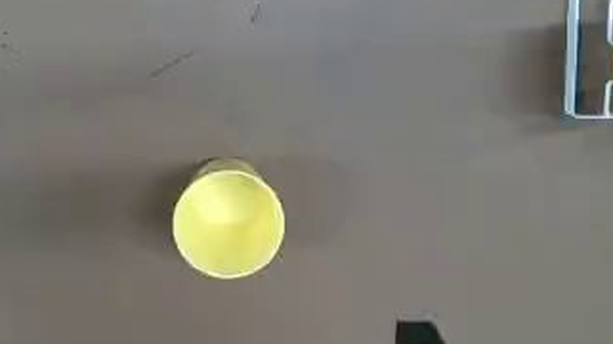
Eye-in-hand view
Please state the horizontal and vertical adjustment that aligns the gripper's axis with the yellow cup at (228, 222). Move the gripper 0.3 inches to the right and 3.9 inches down.
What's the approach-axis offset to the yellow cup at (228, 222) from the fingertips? About 14.5 inches along the axis.
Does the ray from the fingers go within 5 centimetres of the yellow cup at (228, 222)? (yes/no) no
